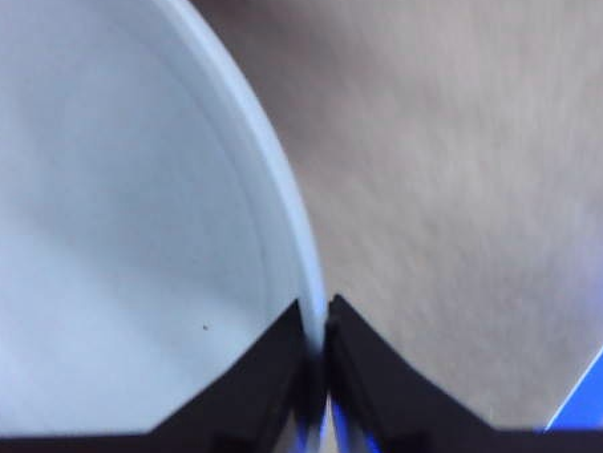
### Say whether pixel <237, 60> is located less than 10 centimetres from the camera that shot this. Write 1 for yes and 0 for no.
0

